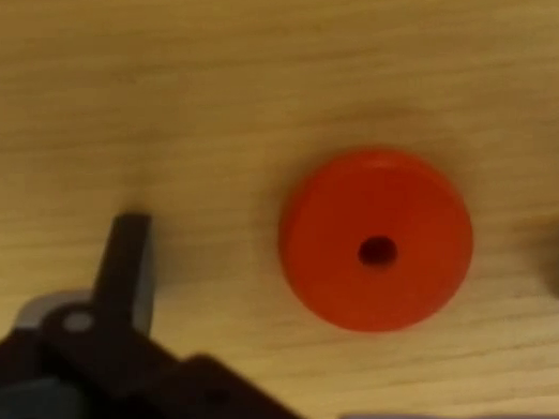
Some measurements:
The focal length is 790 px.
**Question:** Pushing it toward the image centre, which direction does the orange circle go: right or left? Answer in JSON.
**Answer:** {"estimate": "left"}

**Question:** To turn away from the orange circle, should the wrist camera pan left or right? Answer in JSON.
**Answer:** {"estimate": "left"}

